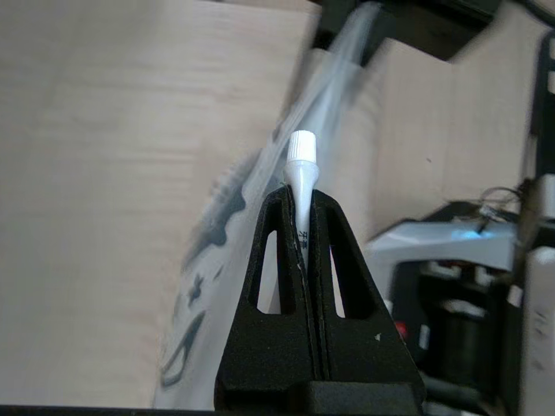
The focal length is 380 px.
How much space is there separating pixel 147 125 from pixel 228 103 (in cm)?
6.4

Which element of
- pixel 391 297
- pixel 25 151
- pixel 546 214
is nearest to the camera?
pixel 25 151

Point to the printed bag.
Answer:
(208, 254)

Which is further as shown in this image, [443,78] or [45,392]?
[443,78]

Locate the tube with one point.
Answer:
[300,165]

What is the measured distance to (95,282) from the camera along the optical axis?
0.249 metres

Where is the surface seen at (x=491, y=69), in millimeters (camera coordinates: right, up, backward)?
(649, 424, -1163)

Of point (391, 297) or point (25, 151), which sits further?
point (391, 297)

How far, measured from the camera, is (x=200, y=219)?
0.260 metres

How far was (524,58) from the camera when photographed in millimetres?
1178

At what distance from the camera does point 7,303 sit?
24.5cm

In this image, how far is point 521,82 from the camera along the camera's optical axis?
3.782 feet

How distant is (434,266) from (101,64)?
765mm

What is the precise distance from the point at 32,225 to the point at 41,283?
0.044 metres

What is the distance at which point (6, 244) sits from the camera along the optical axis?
0.847 feet

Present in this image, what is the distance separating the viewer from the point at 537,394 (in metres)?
0.358

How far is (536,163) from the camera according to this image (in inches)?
17.51

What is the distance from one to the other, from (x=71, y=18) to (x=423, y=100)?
102.4cm

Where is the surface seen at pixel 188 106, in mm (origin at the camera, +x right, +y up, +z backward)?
(-69, 78, -287)
